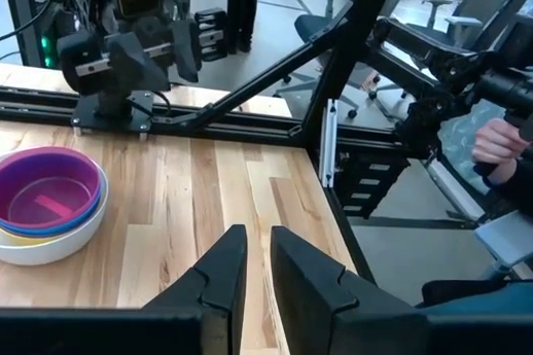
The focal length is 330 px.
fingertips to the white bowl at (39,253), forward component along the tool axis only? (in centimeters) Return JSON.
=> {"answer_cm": 20.8}
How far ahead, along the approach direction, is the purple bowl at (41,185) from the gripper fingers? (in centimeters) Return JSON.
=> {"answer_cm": 29.7}
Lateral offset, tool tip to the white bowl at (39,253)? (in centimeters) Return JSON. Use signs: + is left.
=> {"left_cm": 21.3}
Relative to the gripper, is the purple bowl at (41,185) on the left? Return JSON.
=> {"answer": true}
